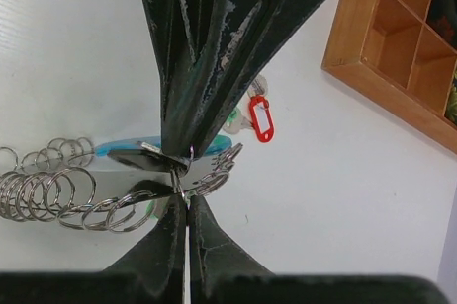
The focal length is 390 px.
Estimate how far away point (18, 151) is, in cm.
27.5
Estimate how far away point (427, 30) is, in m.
0.437
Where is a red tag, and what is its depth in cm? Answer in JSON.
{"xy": [258, 106], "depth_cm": 37.7}
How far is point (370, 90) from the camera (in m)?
0.438
